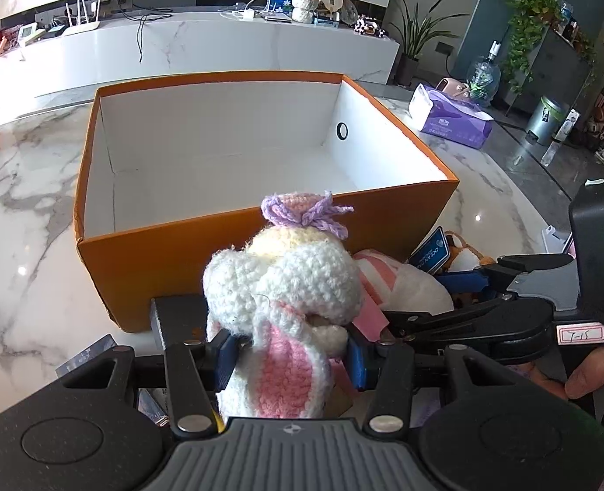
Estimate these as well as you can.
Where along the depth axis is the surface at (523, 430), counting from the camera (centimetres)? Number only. 4.8
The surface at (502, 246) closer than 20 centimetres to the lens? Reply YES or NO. NO
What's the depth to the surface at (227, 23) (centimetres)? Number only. 132.0
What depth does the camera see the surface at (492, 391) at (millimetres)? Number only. 63
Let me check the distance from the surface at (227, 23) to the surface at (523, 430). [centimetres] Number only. 175.8
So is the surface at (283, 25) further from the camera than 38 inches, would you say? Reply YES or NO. YES
